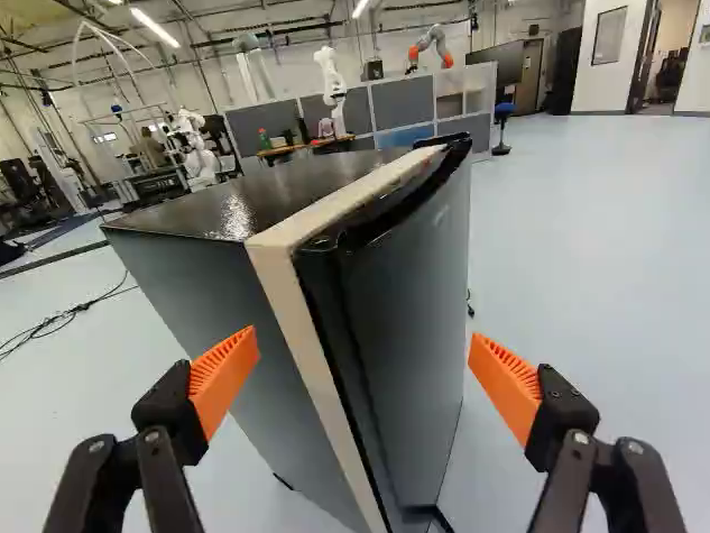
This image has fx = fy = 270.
How much distance lies between the light strip located at (305, 346) and pixel (413, 514), point to point (inches)? Reply in plain English.
Answer:
approx 18.8 inches
From the viewpoint of this shot, is the light strip located at (305, 346) under 5 inches away? True or false?
Answer:
False.
Estimate the true distance between pixel (595, 245) and pixel (63, 191). In inches, please. Reply in plain English.
Answer:
Approximately 369.9 inches.
